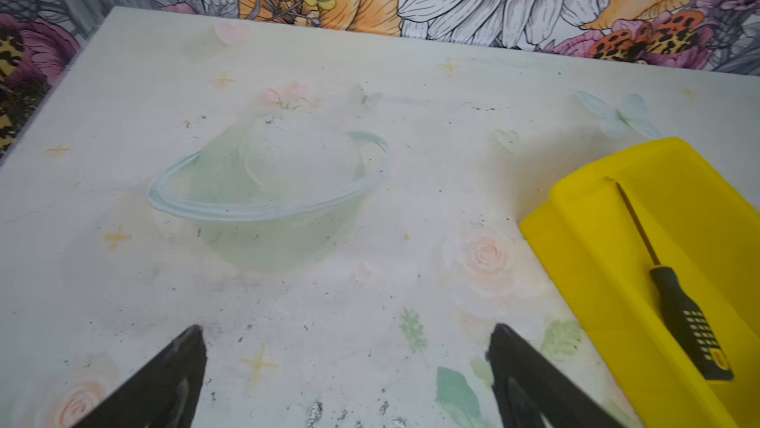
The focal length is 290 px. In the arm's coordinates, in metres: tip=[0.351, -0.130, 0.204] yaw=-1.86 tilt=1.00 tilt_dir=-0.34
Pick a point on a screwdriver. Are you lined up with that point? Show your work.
Screwdriver: at (679, 314)
Spot straight below the gripper: (332, 359)
Error right in the image ≈ 0.325 m
Error up in the image ≈ 0.030 m
Image right, in the arm's axes = (cos(yaw), sin(yaw)) = (cos(-1.86), sin(-1.86)) = (-0.285, -0.958)
Image up, in the arm's axes = (-sin(yaw), cos(yaw)) = (0.958, -0.285)
Move = error right × image right + error up × image up = 0.325 × (-0.285, -0.958) + 0.030 × (0.958, -0.285) = (-0.064, -0.320) m
Goal = tip + move = (0.351, -0.130) + (-0.064, -0.320) = (0.287, -0.450) m
Distance to move = √((-0.064)² + (-0.320)²) = 0.326 m
Lined up (within 0.02 m)? 0.326 ≥ 0.02, so no
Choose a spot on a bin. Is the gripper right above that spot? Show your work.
Bin: at (595, 279)
Spot straight below the gripper: (332, 359)
Error right in the image ≈ 0.232 m
Error up in the image ≈ 0.054 m
Image right, in the arm's axes = (cos(yaw), sin(yaw)) = (cos(-1.86), sin(-1.86)) = (-0.285, -0.958)
Image up, in the arm's axes = (-sin(yaw), cos(yaw)) = (0.958, -0.285)
Move = error right × image right + error up × image up = 0.232 × (-0.285, -0.958) + 0.054 × (0.958, -0.285) = (-0.014, -0.238) m
Goal = tip + move = (0.351, -0.130) + (-0.014, -0.238) = (0.337, -0.368) m
Distance to move = √((-0.014)² + (-0.238)²) = 0.238 m
Lined up (within 0.02 m)? 0.238 ≥ 0.02, so no
